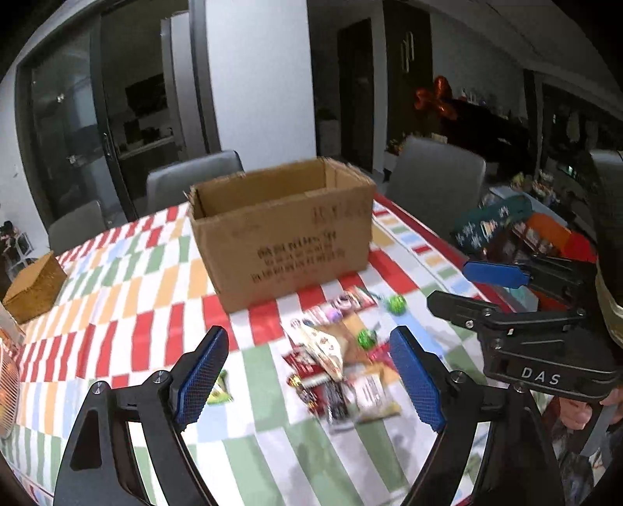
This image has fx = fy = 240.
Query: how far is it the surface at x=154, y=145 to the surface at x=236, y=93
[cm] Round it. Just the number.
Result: 228
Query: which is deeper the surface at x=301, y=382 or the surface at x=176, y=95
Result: surface at x=176, y=95
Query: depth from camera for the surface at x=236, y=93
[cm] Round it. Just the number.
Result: 106
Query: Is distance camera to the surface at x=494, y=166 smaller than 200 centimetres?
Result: no
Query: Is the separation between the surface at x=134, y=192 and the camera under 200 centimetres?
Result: no
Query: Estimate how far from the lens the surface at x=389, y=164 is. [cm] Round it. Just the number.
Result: 233
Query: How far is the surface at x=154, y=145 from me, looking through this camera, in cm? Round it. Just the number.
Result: 245
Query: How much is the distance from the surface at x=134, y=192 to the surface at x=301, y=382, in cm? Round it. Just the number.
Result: 373
